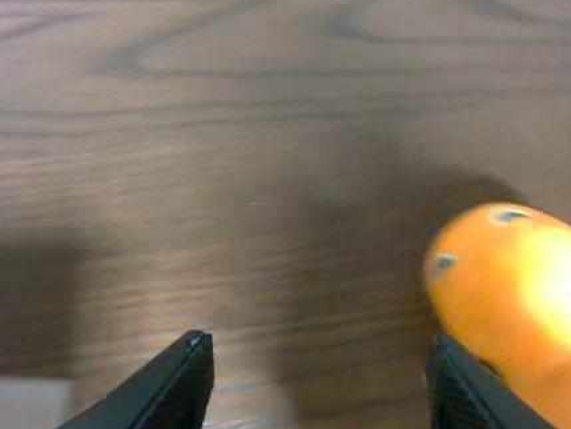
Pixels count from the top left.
Is distance camera to the spot at pixel (389, 73) smaller than 10 centimeters? Yes or no?
Answer:
No.
What distance separates the spot at pixel (204, 187) from the camera, in centimeters?
Answer:
About 22.3 centimeters.
What is the Euclidean distance between the spot at pixel (111, 312) and the spot at pixel (276, 323), in centimeters?
Answer:
About 7.5 centimeters.
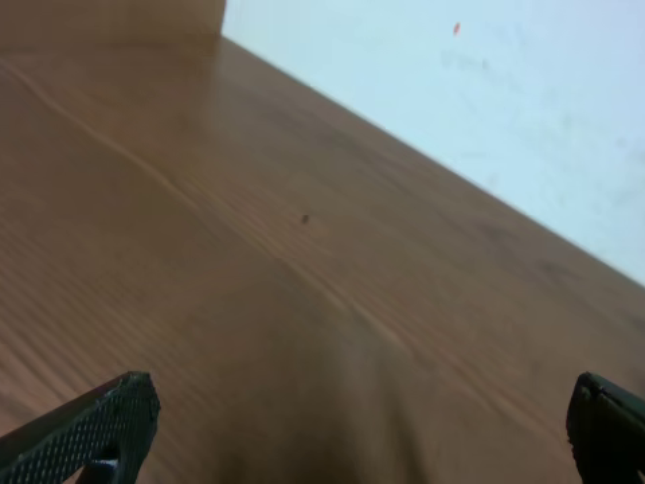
Is distance camera to the spot at pixel (325, 176) smaller than 100 centimeters? Yes or no?
Answer:
Yes.
What distance separates the spot at pixel (538, 230) from the camera, in centimeters?
Answer:
About 56.3 centimeters.
What is the Euclidean distance between the spot at pixel (538, 230) and the spot at pixel (587, 311), in centimeters?
Answer:
About 14.0 centimeters.
